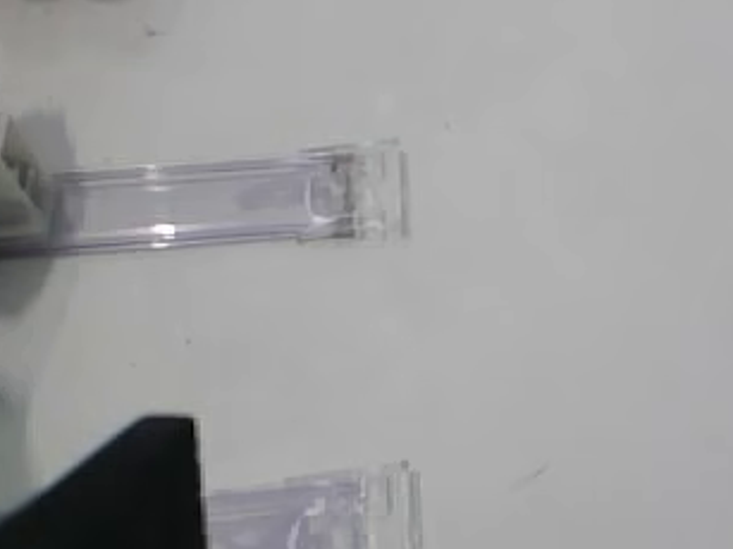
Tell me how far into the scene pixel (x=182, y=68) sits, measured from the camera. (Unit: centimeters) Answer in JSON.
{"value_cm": 42.4}
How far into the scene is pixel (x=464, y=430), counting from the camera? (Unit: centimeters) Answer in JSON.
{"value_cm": 33.4}
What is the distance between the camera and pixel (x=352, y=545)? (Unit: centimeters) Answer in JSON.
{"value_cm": 31.7}
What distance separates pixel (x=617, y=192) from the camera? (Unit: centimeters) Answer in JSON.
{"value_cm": 38.2}
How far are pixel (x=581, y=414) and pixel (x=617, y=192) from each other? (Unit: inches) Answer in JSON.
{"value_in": 3.4}
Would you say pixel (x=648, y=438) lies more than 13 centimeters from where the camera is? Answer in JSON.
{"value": true}
